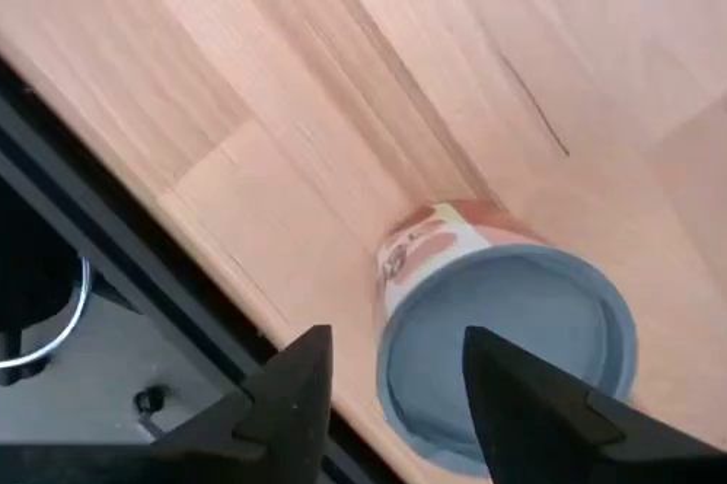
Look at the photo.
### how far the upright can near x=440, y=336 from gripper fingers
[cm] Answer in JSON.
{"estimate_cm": 1.2}

